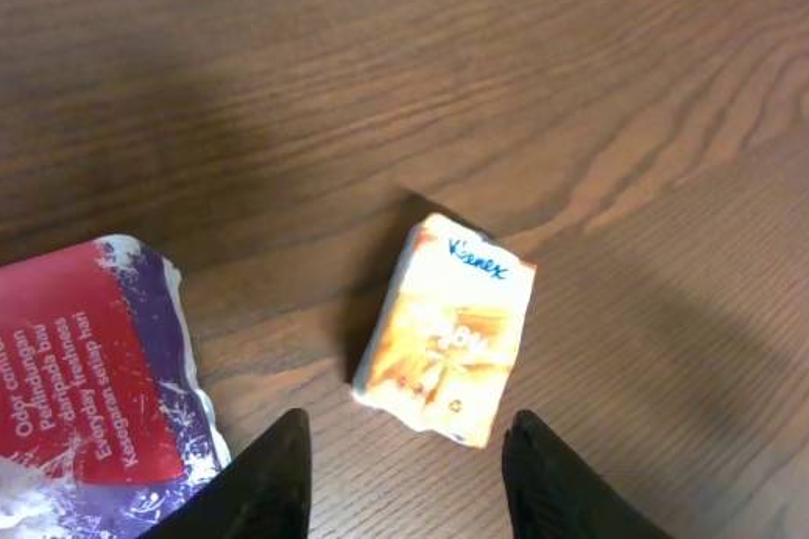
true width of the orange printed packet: 5 centimetres
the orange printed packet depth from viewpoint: 17 centimetres
